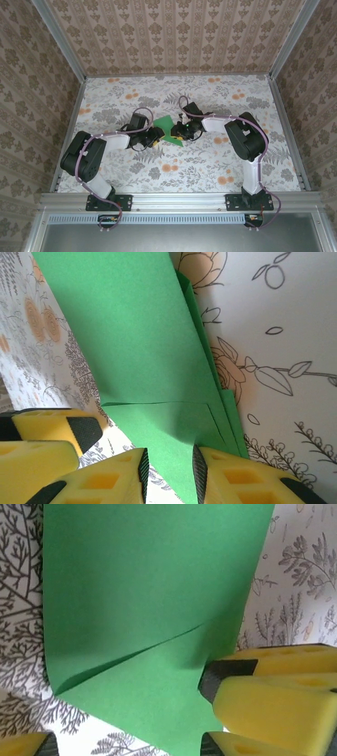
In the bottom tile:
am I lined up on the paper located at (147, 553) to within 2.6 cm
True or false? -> false
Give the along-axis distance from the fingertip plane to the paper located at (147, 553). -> 1.3 in
